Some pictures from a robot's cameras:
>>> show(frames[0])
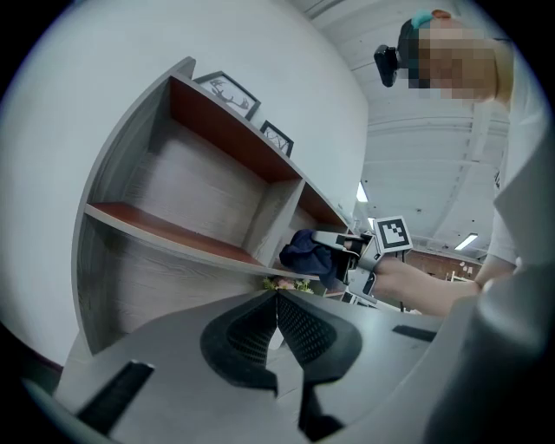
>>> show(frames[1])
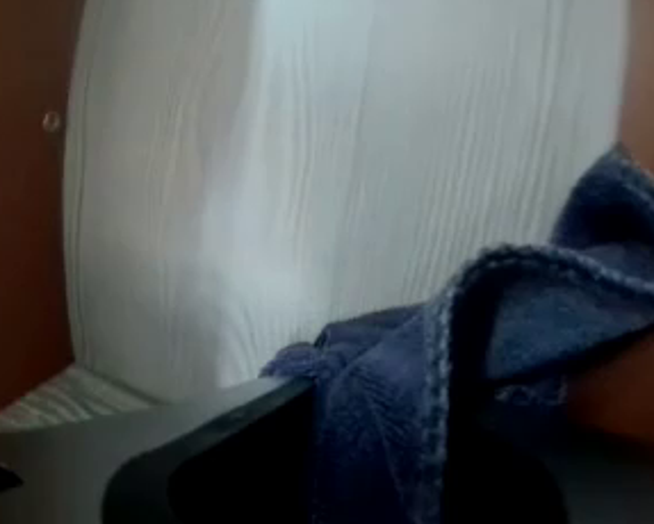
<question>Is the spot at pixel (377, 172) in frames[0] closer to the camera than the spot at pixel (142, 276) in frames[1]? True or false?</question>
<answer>False</answer>
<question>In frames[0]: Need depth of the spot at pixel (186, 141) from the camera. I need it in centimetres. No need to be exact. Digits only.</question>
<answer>22</answer>
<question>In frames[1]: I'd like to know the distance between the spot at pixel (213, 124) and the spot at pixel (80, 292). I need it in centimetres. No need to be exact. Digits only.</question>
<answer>10</answer>
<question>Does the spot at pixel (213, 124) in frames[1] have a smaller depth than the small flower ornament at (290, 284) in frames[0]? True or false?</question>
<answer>True</answer>
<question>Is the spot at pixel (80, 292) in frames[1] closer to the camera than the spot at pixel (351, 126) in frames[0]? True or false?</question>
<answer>True</answer>
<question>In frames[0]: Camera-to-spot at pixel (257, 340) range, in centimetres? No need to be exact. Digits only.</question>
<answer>7</answer>
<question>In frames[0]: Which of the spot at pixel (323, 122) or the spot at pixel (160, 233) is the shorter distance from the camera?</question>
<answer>spot at pixel (160, 233)</answer>
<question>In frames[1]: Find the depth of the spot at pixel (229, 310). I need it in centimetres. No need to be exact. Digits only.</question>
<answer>13</answer>
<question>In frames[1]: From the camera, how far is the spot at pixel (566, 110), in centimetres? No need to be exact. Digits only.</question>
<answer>8</answer>
